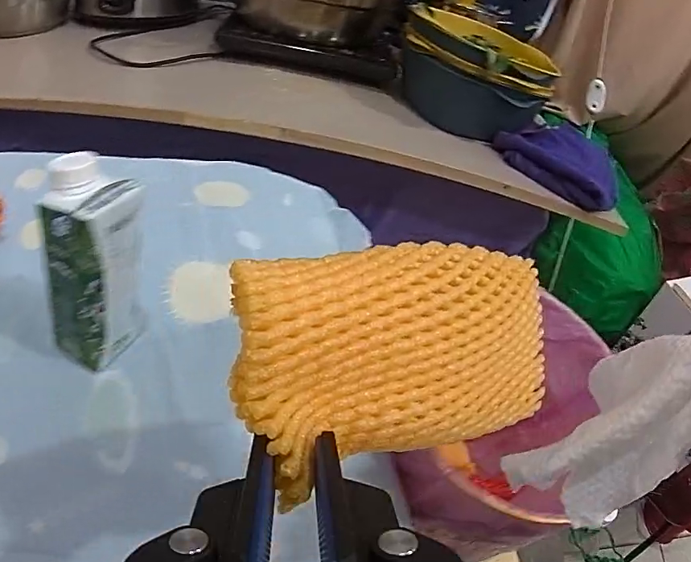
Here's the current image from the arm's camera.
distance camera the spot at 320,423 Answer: 11.5 centimeters
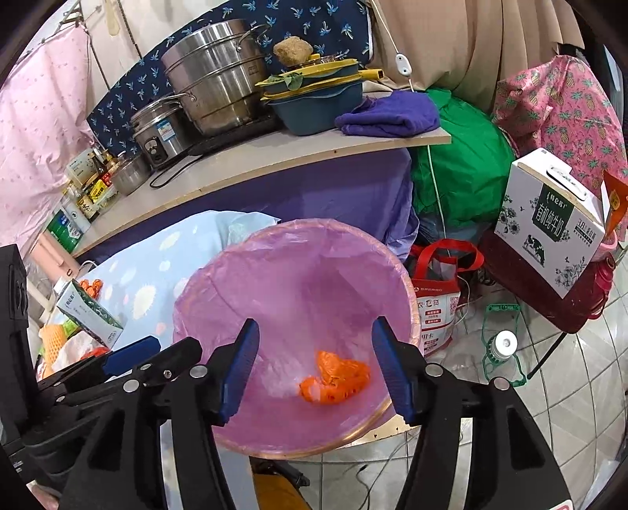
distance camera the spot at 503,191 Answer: 44.5 centimeters
